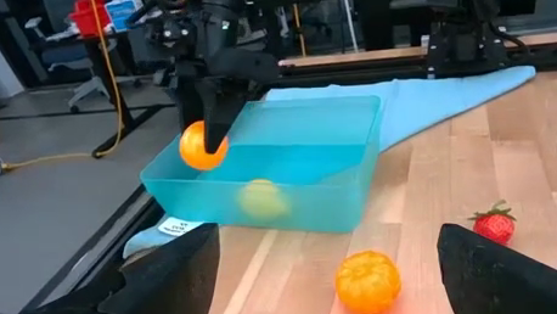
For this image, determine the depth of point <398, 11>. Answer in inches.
36.5 inches.

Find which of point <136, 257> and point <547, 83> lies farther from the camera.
Point <547, 83>.

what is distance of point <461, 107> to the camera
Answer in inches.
21.3 inches.

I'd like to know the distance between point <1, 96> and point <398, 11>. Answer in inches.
186.1 inches.

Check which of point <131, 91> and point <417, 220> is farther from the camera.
Point <131, 91>.

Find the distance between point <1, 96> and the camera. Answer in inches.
171.3 inches.

